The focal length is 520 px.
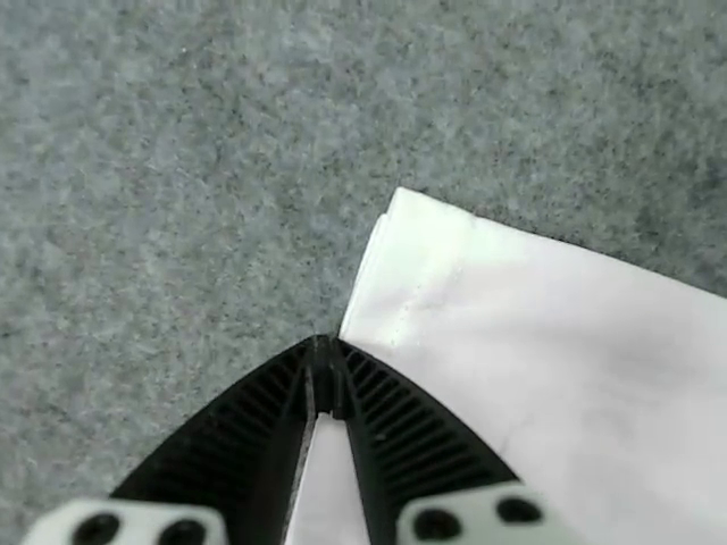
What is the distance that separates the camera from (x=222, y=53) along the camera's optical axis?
4.77 inches

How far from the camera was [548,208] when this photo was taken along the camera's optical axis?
12.1 cm

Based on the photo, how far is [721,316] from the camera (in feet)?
0.384

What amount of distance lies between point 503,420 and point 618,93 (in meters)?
0.080

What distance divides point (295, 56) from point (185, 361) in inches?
3.06

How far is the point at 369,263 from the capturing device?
0.121 metres

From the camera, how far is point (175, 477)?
0.276 ft

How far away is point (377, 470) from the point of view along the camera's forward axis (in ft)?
0.284

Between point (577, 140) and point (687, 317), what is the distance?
0.047m

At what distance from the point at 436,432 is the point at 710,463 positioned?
0.246ft

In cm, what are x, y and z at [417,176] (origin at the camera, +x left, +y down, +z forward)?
(-1.6, -2.1, 12.2)

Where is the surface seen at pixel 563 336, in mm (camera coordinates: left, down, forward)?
(-49, 16, 118)

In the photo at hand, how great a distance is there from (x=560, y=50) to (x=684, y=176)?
4.1 cm

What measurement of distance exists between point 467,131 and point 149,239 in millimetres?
80

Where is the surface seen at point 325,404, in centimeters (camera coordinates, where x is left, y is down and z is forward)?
(0.6, 3.2, 11.7)

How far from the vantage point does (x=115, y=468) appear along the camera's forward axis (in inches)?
5.14

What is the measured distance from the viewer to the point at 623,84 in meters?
0.119

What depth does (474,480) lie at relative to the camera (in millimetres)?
83
